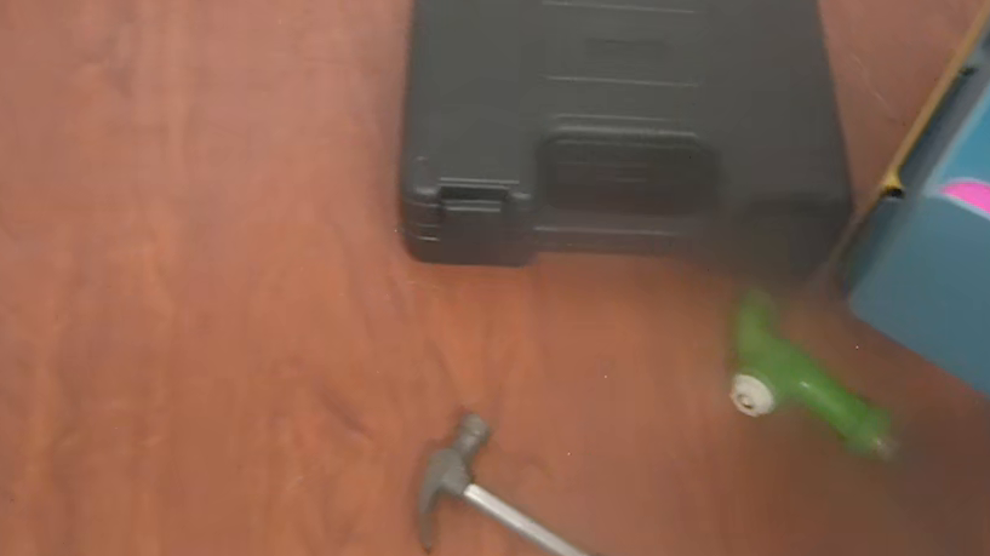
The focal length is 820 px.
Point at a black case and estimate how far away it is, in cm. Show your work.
Position in the image: (622, 95)
Edge pixels: (405, 91), (837, 109)
Apparent size = sqrt((837 - 405)**2 + (109 - 91)**2) = 432 px
Actual size ~ 22.4 cm
Depth = focal length * actual size / apparent size = 820 * 22.4 / 432 = 42.5 cm
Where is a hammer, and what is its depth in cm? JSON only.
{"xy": [527, 522], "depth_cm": 38.8}
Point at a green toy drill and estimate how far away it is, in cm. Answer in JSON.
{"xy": [794, 389], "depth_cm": 41.5}
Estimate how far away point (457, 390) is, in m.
0.424
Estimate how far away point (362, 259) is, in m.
0.452
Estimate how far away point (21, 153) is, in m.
0.472
